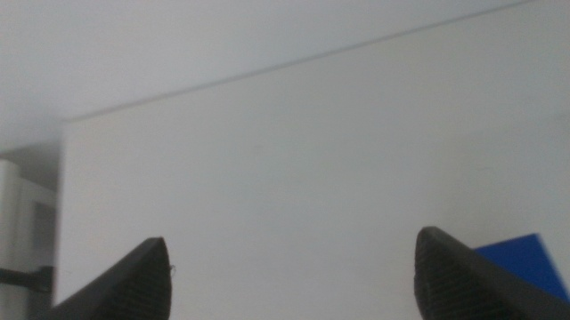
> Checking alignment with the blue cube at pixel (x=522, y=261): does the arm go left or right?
right
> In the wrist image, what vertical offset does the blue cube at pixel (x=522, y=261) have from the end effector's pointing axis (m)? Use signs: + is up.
-0.095
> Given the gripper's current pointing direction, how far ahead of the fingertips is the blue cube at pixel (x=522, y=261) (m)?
0.128
